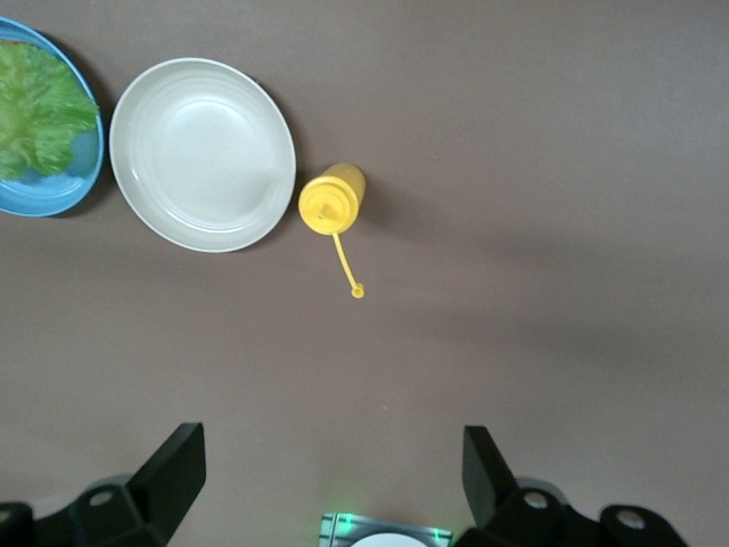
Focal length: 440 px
To line the gripper up with the yellow squeeze bottle, it should move 1.6 cm to the left and 9.7 cm up.
